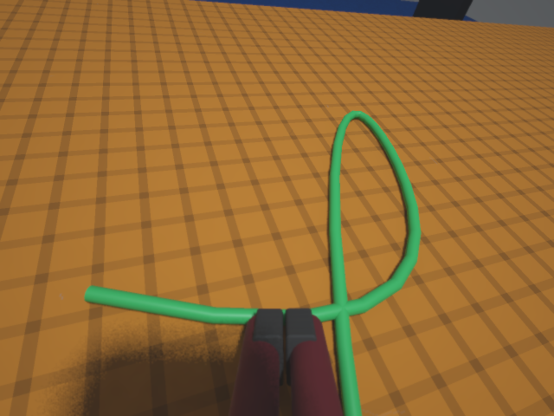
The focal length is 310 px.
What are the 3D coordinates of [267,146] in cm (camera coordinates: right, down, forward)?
(-0.6, -3.8, 18.7)

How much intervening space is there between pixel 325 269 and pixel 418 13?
78.33 inches

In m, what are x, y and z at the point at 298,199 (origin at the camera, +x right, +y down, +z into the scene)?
(0.011, -0.004, 0.159)

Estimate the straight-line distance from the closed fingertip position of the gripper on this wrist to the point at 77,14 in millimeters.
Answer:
335

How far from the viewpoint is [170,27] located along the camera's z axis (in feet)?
0.955

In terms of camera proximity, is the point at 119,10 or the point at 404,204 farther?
the point at 119,10

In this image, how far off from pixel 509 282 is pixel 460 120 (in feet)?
0.513

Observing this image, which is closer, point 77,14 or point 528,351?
point 528,351

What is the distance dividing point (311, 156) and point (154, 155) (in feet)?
0.294

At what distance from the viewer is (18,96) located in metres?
0.183

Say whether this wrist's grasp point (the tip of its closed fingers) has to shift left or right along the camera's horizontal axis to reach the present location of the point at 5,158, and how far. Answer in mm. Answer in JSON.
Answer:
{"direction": "left", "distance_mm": 134}

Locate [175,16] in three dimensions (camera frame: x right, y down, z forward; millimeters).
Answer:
(-103, -194, 312)

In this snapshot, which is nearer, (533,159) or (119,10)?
(533,159)

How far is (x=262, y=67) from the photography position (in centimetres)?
26.2

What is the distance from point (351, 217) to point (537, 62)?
42.5cm

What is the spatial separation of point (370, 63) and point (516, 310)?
25.5 cm

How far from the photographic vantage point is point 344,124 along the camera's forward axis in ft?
0.680

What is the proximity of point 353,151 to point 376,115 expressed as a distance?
57mm

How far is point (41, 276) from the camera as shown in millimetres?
112

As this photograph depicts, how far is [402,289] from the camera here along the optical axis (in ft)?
0.432

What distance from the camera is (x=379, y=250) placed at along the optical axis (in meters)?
0.145

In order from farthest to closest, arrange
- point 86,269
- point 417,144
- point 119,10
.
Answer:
1. point 119,10
2. point 417,144
3. point 86,269

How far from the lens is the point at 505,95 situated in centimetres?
30.1

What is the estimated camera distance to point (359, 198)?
16.8 centimetres

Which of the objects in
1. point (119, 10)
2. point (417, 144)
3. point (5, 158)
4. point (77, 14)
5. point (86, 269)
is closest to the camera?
point (86, 269)

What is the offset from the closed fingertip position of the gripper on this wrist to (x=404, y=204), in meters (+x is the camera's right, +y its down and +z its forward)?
(0.068, -0.043, 0.065)
